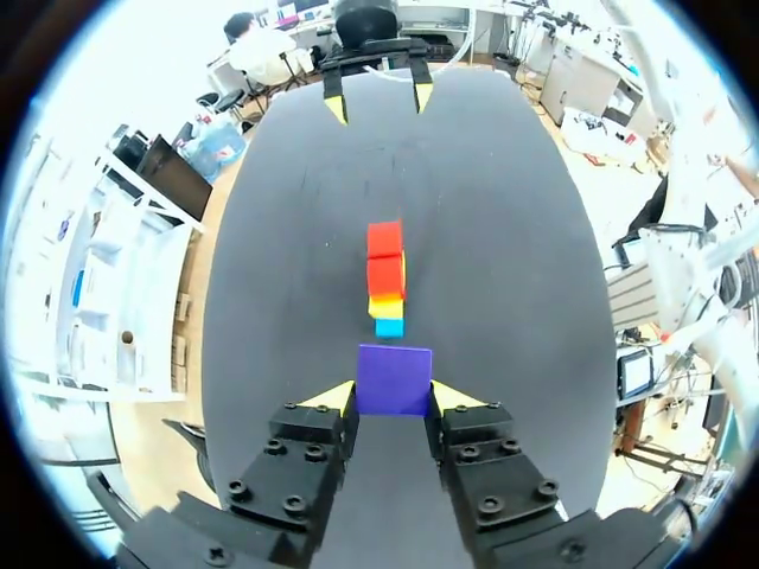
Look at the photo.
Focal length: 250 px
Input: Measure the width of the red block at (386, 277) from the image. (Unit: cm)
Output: Probably around 3 cm.
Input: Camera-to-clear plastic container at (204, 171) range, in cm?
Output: Estimated at 138 cm.
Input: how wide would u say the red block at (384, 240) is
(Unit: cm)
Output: My estimate is 3 cm.
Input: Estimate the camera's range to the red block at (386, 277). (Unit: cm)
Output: The camera is 21 cm from the red block at (386, 277).
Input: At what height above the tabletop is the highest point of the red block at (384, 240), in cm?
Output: Its top is 12 cm up.
